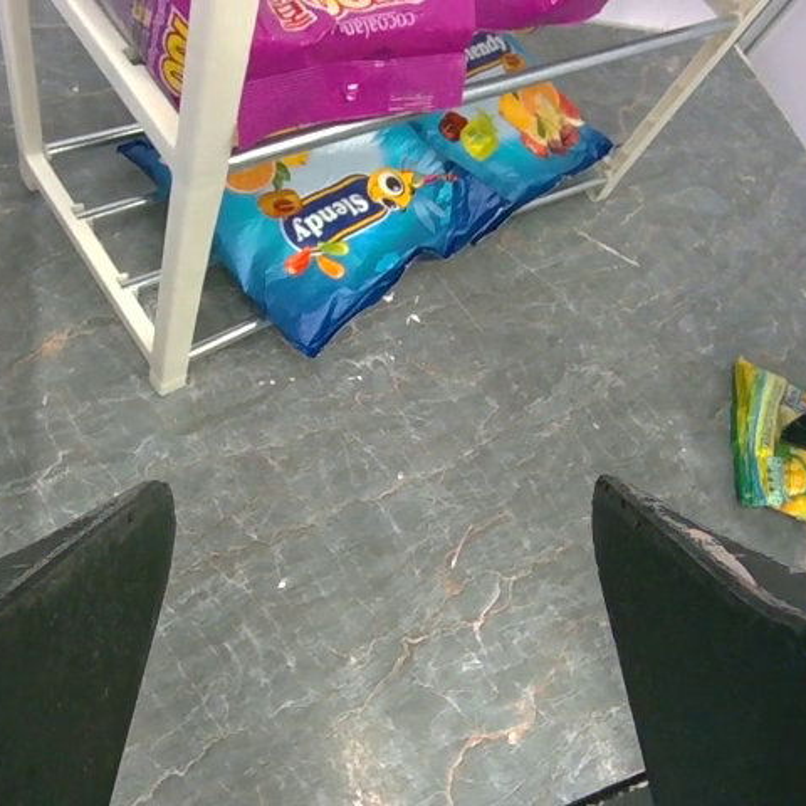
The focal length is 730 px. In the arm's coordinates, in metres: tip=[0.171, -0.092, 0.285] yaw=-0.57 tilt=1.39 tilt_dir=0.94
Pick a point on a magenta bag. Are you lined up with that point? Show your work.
Magenta bag: pixel (355, 59)
Spot straight below the gripper: (221, 683)
Error right in the image ≈ 0.007 m
Error up in the image ≈ 0.215 m
Image right, in the arm's axes = (cos(yaw), sin(yaw)) = (cos(-0.57), sin(-0.57)) = (0.842, -0.540)
Image up, in the arm's axes = (-sin(yaw), cos(yaw)) = (0.540, 0.842)
Move = error right × image right + error up × image up = 0.007 × (0.842, -0.540) + 0.215 × (0.540, 0.842) = (0.122, 0.177) m
Target = tip + move = (0.171, -0.092) + (0.122, 0.177) = (0.293, 0.085) m
Distance to move = √(0.122² + 0.177²) = 0.215 m
Lined up (within 0.02 m)? 0.215 ≥ 0.02, so no
